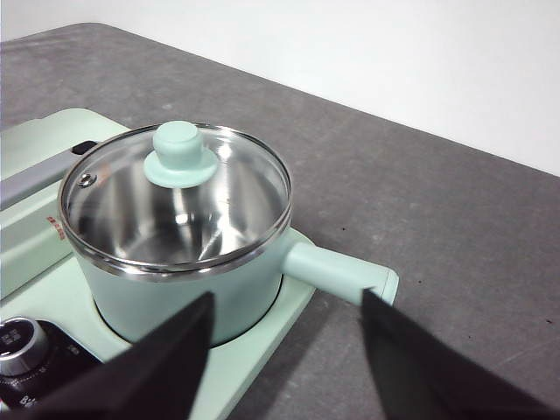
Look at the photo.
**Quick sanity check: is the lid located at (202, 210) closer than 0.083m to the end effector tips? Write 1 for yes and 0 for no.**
0

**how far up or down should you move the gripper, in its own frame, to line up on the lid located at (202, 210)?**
down 0.023m

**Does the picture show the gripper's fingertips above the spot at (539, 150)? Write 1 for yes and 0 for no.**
0

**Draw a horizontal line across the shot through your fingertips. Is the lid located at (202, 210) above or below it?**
above

